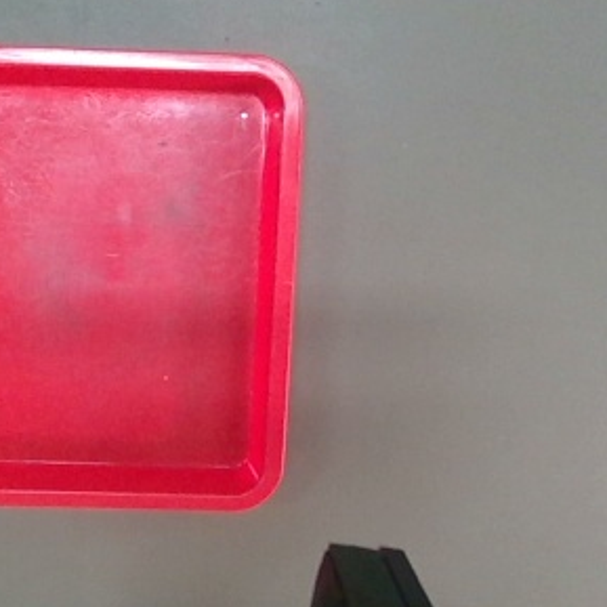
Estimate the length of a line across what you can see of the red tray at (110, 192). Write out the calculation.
Actual span: about 33.0 cm
Edges: (98, 504), (113, 51)
Span in the image = sqrt((113 - 98)^2 + (504 - 51)^2) = 453 px
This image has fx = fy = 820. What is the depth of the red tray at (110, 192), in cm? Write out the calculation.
Distance = focal length * actual span / span in the image = 820 * 33.0 / 453 = 59.7 cm
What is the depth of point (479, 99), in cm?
58.7
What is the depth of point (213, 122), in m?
0.585
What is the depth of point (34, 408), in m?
0.626
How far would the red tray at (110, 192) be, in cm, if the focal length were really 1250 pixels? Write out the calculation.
Distance = focal length * actual span / span in the image = 1250 * 33.0 / 453 = 91.1 cm
